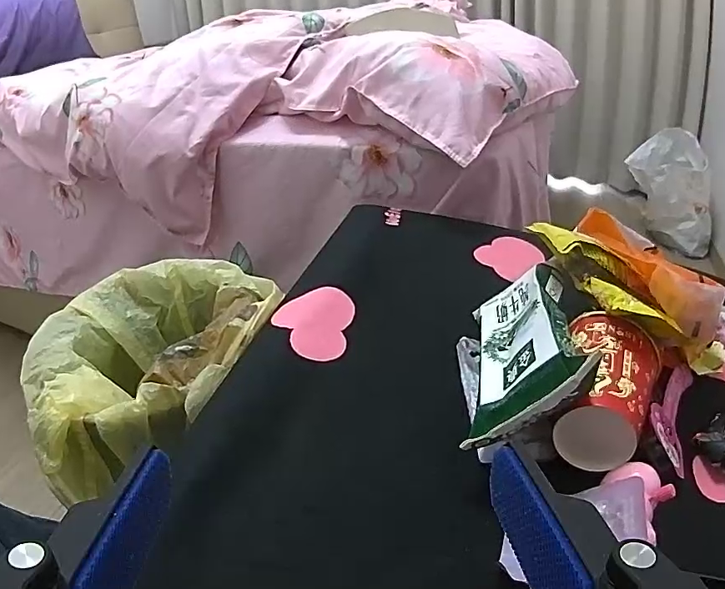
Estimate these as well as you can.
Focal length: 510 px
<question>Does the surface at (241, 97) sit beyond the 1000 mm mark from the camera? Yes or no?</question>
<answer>no</answer>
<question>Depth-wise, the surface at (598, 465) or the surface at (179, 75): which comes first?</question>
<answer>Pretty sure it's the surface at (598, 465).</answer>
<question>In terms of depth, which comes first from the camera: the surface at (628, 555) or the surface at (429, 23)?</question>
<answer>The surface at (628, 555) is in front.</answer>
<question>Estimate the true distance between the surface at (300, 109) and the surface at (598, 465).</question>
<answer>~556 mm</answer>
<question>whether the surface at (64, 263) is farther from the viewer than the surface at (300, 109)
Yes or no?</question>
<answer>yes</answer>
